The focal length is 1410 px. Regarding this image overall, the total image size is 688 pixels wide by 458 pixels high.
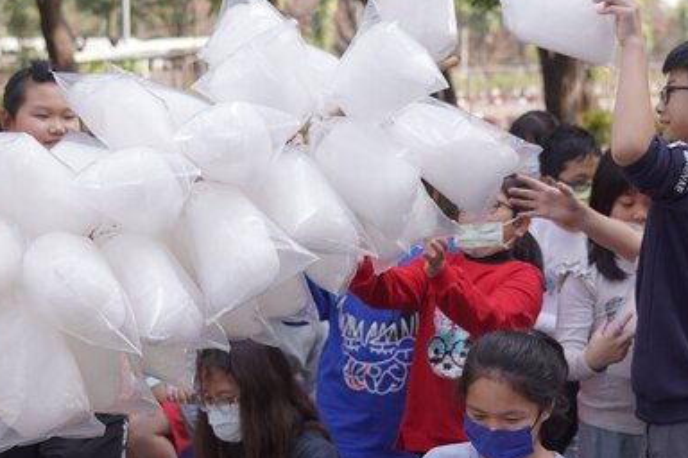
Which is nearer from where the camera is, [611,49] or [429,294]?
[611,49]

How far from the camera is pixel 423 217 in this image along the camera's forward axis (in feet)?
8.90

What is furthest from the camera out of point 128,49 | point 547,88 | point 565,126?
point 128,49

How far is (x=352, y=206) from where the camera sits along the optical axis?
2593mm

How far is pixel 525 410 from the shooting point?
3154 millimetres

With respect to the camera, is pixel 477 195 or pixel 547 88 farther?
pixel 547 88

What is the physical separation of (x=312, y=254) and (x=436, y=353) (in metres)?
1.61

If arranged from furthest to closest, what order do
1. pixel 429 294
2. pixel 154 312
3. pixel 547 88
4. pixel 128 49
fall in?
1. pixel 128 49
2. pixel 547 88
3. pixel 429 294
4. pixel 154 312

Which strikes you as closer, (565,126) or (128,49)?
(565,126)

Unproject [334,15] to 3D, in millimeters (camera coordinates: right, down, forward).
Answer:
(-356, -7749, 51049)

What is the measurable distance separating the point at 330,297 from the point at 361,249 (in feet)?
5.89

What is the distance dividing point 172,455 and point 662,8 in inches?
2904

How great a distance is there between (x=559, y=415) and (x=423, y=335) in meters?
0.45

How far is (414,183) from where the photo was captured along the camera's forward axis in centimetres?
260

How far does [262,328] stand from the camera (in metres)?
2.69

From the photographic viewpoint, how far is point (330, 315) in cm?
440

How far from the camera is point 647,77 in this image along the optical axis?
2928mm

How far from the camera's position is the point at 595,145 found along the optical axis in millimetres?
4862

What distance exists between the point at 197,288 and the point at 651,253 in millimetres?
1200

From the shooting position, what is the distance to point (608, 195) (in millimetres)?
4005

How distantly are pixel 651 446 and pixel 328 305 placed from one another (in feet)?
4.36

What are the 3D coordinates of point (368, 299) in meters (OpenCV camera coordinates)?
(0.07, 0.19, 3.78)

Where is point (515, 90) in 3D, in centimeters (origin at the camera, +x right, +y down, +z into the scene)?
(572, -464, 4706)
